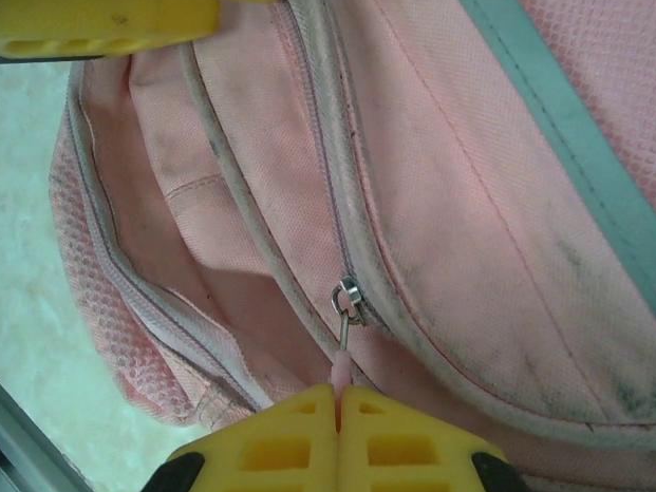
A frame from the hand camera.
Distance of the spot at (273, 269) from the lens? Tell me briefly.
0.127 m or so.
If I'm looking through this camera, how far away is the metal zip slider at (349, 296)? Tell me briefly.
0.118 m.
Need depth of the metal frame rail at (20, 443) from the camera. Tell me briefly.
Roughly 0.234 m from the viewpoint.
Depth of the spot at (195, 115) from the viewer? Tell me briefly.
0.140 m from the camera.
What depth would a depth sensor at the camera report for the spot at (375, 414)? Tell me briefly.
About 0.076 m.
How far away from the viewer does the spot at (349, 414) sit? Tell me briefly.
It's 0.076 m away.
i need the depth for the spot at (420, 347)
Tell me briefly.
The camera is 0.111 m from the spot at (420, 347).
i need the depth for the spot at (239, 260)
Tell me briefly.
Around 0.133 m.
